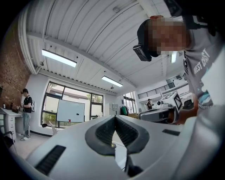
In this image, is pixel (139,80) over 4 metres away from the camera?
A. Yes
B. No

B. No

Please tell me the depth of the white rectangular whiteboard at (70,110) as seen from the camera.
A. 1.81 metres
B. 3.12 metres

A. 1.81 metres

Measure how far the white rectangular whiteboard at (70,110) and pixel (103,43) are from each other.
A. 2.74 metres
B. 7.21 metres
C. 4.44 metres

A. 2.74 metres

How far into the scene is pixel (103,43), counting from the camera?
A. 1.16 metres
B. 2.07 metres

A. 1.16 metres

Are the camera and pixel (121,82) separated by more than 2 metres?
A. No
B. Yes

B. Yes

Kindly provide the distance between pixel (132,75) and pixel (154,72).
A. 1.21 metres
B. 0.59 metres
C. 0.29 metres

A. 1.21 metres

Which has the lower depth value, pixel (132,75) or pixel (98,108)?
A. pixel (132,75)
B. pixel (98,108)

A. pixel (132,75)

